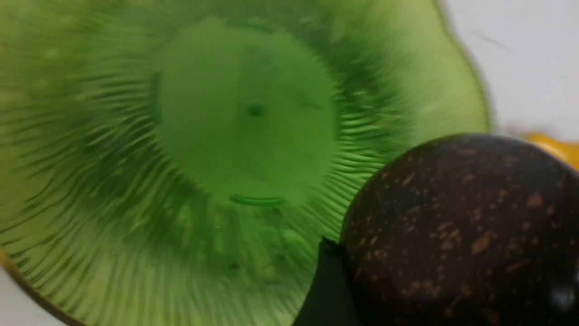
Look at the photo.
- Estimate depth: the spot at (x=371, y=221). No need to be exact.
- That's 10cm.
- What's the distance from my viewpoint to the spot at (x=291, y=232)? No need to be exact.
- The spot at (x=291, y=232) sits about 22cm away.
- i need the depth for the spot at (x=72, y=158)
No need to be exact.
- Close to 19cm.
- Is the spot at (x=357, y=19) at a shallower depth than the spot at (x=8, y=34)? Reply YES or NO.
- NO.
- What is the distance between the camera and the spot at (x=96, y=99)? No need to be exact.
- 21cm, roughly.
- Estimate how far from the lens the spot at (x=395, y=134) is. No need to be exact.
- Somewhere near 25cm.
